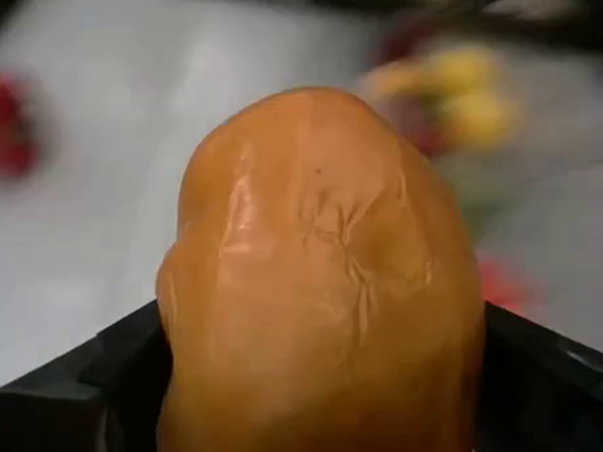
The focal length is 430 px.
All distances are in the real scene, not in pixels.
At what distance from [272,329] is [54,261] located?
0.266 metres

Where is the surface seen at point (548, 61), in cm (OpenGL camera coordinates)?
(30.1, 20.1, -54.3)

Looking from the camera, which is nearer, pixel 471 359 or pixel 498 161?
pixel 471 359

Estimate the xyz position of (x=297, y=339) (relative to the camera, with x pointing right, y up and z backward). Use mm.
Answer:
(-1, -16, -62)

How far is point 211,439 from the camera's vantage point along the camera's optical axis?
0.203 ft

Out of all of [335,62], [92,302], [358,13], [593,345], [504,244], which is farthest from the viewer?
[358,13]

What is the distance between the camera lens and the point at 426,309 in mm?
68

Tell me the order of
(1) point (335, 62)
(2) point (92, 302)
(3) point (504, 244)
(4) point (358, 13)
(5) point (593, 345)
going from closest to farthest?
1. (2) point (92, 302)
2. (5) point (593, 345)
3. (3) point (504, 244)
4. (1) point (335, 62)
5. (4) point (358, 13)

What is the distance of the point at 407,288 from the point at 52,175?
32.3 centimetres

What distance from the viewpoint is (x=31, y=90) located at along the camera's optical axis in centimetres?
35.7

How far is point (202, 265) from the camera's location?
68 millimetres

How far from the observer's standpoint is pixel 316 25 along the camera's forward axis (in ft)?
1.633

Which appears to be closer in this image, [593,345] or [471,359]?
[471,359]

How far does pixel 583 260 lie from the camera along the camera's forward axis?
36.2 cm

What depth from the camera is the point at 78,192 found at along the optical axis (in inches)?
12.12

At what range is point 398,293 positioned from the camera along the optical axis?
0.220ft

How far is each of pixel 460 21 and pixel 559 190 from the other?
0.262m

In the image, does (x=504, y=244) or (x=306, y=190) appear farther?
(x=504, y=244)

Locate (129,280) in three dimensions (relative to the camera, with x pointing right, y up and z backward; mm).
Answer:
(-114, -36, -277)

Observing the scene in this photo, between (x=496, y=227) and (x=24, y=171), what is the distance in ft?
1.235

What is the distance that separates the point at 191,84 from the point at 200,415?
0.386 meters

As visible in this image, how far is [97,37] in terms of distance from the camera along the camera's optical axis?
0.415m
